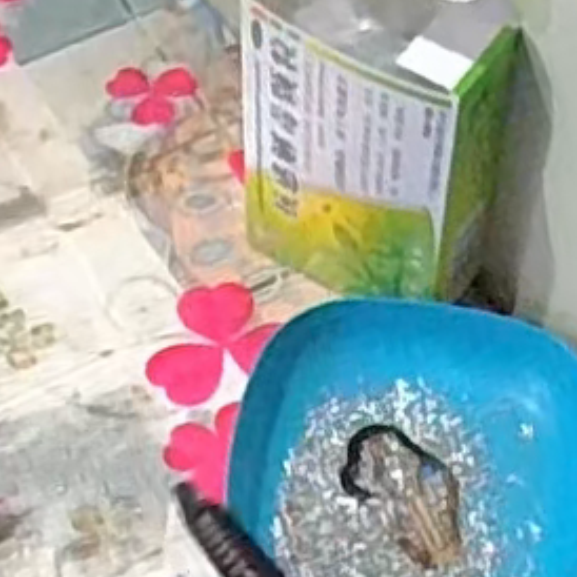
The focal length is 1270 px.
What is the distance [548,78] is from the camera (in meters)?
0.45

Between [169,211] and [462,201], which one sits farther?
[169,211]

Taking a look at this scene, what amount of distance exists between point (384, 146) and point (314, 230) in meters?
0.07

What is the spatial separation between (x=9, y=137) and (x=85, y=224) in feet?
0.21

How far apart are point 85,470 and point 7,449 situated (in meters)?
0.03

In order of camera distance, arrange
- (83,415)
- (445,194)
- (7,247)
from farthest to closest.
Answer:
1. (7,247)
2. (83,415)
3. (445,194)

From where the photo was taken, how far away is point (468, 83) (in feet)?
1.44

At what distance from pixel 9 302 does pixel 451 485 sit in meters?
0.20

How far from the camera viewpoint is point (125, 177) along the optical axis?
599mm

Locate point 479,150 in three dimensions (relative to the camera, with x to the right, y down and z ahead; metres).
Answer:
(0.071, -0.051, 0.478)

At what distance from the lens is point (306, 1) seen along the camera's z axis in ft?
1.52

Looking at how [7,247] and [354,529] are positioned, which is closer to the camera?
[354,529]

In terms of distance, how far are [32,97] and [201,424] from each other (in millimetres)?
204

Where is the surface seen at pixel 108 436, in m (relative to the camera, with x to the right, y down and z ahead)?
(-0.072, 0.059, 0.510)

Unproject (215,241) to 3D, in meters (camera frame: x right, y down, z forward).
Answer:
(-0.032, -0.021, 0.573)

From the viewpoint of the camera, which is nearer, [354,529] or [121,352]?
[354,529]

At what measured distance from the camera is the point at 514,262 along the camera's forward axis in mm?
530

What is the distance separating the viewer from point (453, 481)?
1.621 feet

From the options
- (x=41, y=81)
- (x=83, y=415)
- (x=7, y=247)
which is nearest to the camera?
(x=83, y=415)

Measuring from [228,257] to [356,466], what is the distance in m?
0.12

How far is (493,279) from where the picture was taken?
54.9 centimetres

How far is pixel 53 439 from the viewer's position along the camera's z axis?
51.0cm

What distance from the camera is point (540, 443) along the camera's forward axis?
499 millimetres
